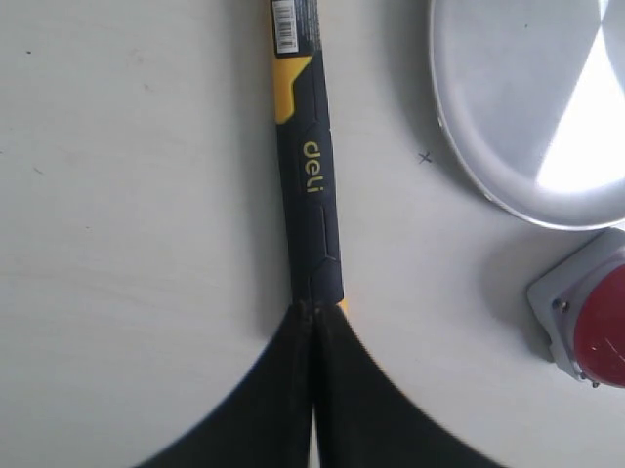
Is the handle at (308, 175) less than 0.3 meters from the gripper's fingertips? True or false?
true
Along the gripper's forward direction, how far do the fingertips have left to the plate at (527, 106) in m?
0.204 meters
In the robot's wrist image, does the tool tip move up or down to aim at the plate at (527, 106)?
up
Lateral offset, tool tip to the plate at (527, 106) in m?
right by 0.133 meters
